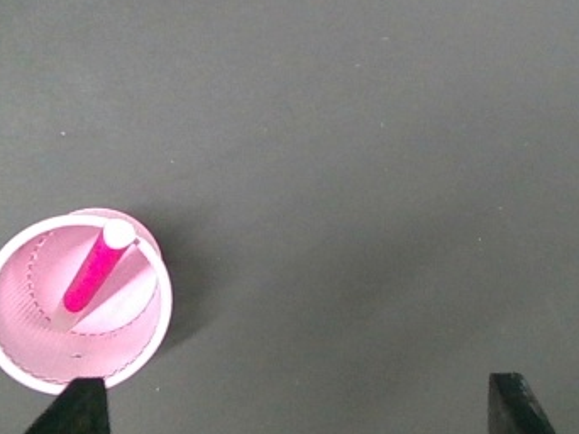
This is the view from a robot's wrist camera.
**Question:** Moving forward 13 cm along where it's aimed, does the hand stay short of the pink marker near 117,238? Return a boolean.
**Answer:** True

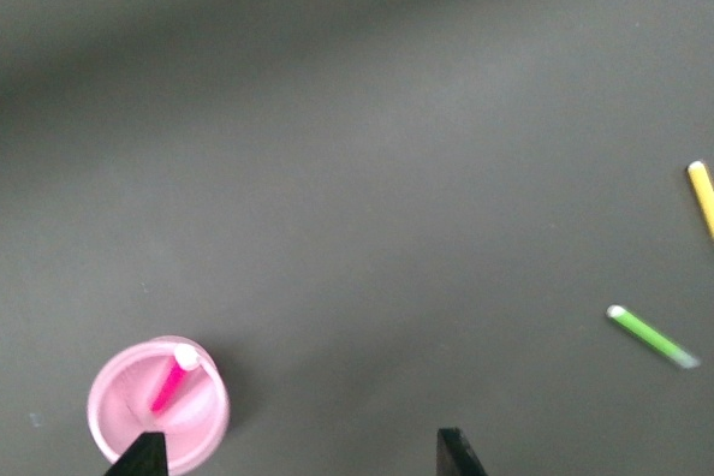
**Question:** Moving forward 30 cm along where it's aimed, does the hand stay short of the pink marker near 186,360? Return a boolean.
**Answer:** False

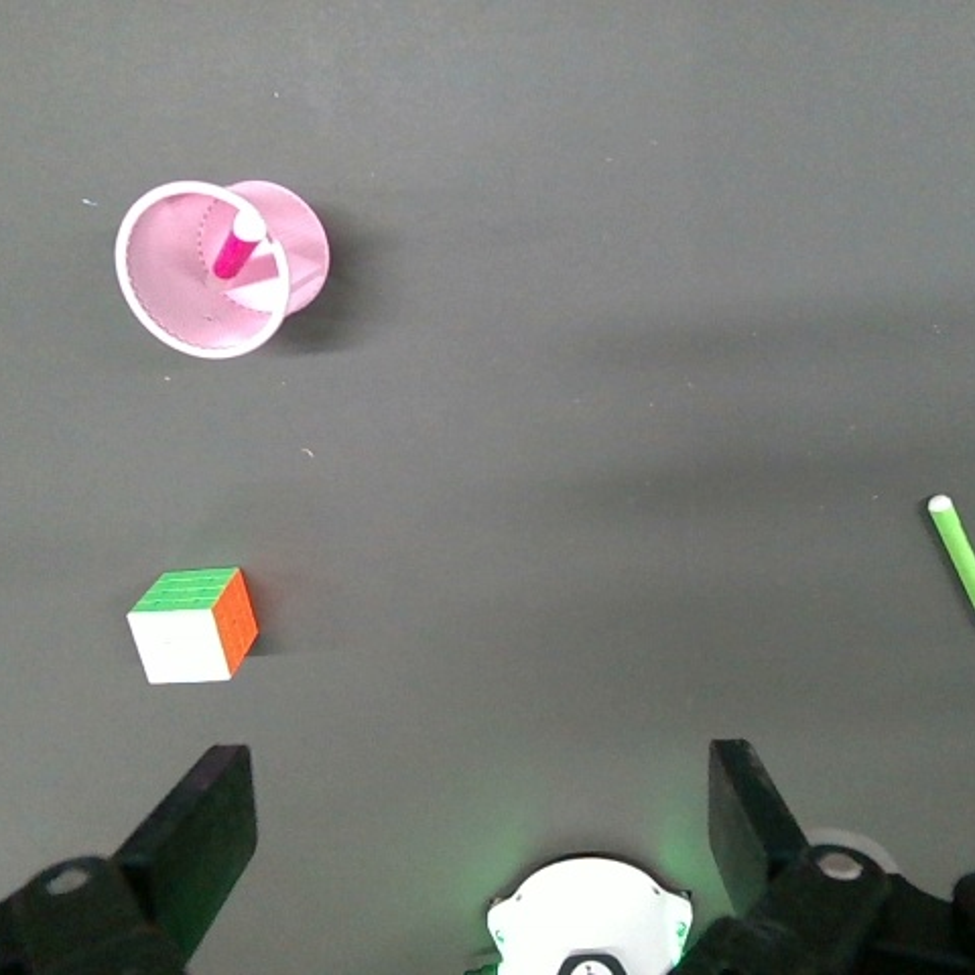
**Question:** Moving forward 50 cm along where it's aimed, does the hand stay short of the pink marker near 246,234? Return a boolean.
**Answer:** False

